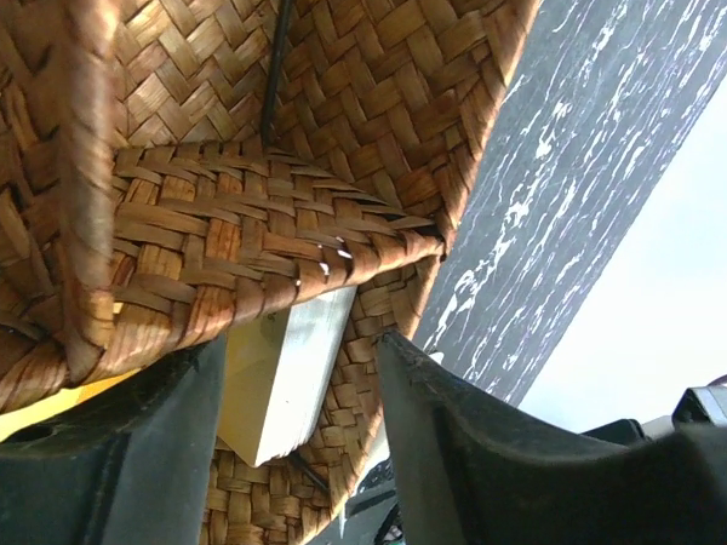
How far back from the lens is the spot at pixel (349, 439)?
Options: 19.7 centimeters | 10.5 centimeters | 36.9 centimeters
19.7 centimeters
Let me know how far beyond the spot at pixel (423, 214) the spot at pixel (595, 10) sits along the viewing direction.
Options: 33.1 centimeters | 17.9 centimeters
17.9 centimeters
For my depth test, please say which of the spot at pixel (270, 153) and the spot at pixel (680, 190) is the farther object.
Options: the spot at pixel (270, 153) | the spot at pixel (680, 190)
the spot at pixel (680, 190)
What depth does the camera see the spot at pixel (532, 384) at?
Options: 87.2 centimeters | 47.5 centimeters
87.2 centimeters
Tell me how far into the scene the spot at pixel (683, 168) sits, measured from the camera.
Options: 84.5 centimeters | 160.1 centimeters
84.5 centimeters
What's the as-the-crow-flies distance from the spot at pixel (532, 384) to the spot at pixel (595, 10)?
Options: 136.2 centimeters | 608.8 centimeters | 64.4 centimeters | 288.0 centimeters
64.4 centimeters
